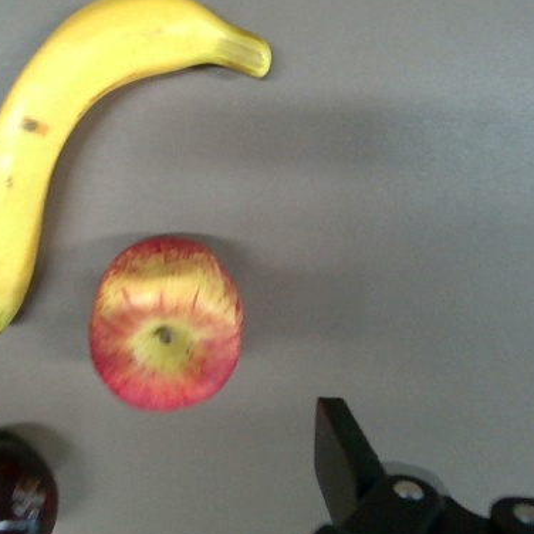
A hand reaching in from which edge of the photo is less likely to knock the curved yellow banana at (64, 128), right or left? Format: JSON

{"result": "right"}

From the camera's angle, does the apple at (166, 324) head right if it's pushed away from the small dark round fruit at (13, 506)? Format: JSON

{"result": "yes"}

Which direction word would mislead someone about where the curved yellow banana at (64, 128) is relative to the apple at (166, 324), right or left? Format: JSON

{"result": "right"}

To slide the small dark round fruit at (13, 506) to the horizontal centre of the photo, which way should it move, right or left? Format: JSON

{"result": "right"}

